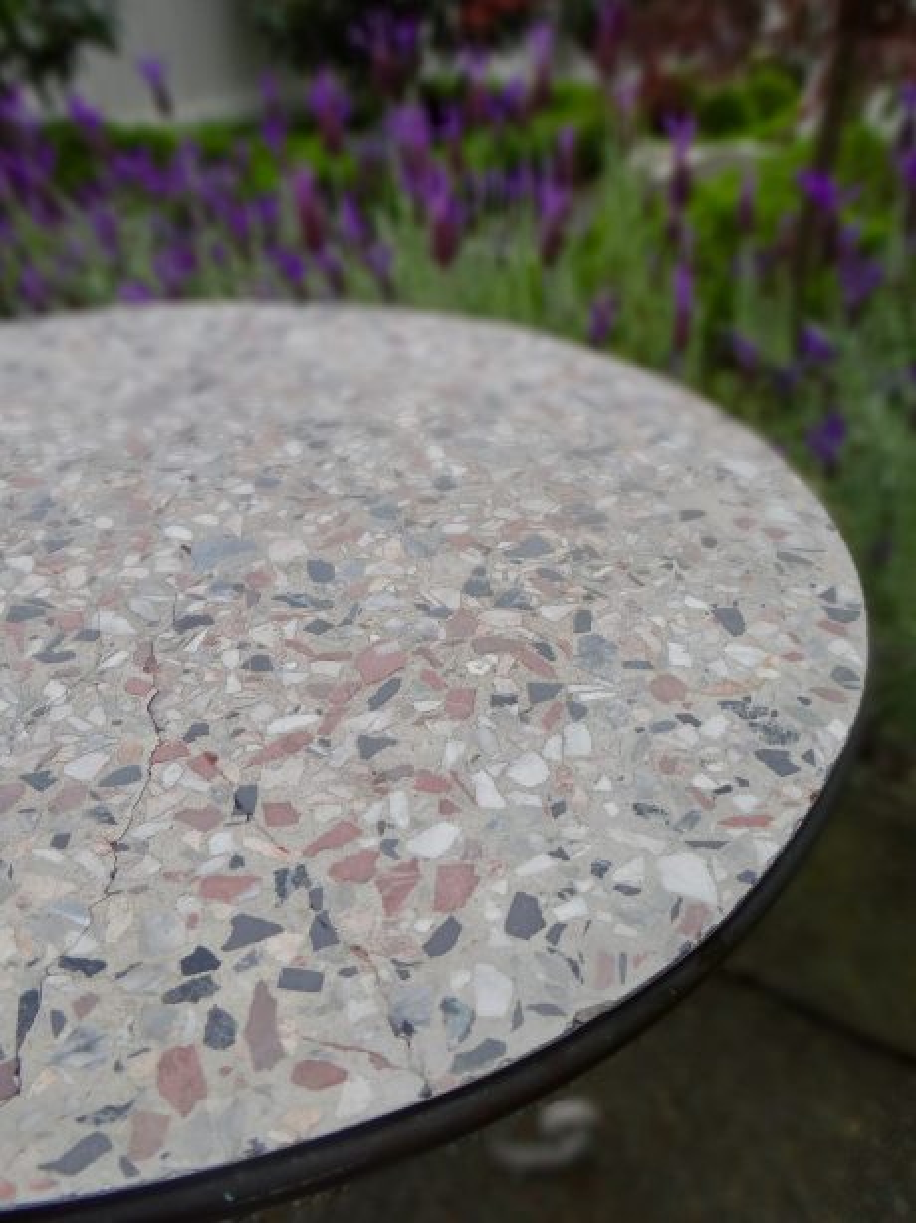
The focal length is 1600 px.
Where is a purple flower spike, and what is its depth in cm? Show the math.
Location: (680, 168)
Edges: (674, 238), (684, 116)
Span in the image = √((684 − 674)² + (238 − 116)²) = 122 px
True span ≈ 6.7 cm
Depth = focal length × true span / span in the image = 1600 × 6.7 / 122 = 87.9 cm
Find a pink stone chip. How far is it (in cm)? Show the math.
Location: (263, 1028)
Edges: (261, 980), (265, 1068)
Span in the image = √((265 − 261)² + (1068 − 980)²) = 88 px
True span ≈ 1.9 cm
Depth = focal length × true span / span in the image = 1600 × 1.9 / 88 = 34.5 cm
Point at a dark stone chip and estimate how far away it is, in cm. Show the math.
Location: (80, 1156)
Edges: (42, 1170), (110, 1140)
Span in the image = √((110 − 42)² + (1170 − 1140)²) = 74 px
True span ≈ 1.6 cm
Depth = focal length × true span / span in the image = 1600 × 1.6 / 74 = 34.6 cm
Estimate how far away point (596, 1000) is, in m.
0.360
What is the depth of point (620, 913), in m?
0.375
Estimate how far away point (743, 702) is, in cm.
42.5
